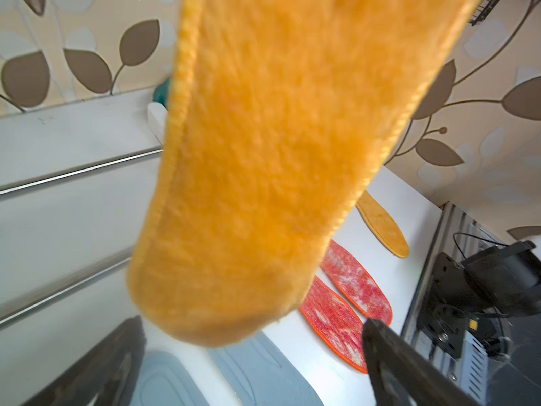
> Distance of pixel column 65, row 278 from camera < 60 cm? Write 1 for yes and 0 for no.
1
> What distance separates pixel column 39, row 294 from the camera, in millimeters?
249 mm.
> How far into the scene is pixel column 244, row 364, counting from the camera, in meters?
0.283 m.
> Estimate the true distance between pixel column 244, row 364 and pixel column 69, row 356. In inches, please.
7.7 in.
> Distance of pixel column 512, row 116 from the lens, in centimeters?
52.9 cm.
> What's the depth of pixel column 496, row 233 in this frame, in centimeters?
64.1 cm.
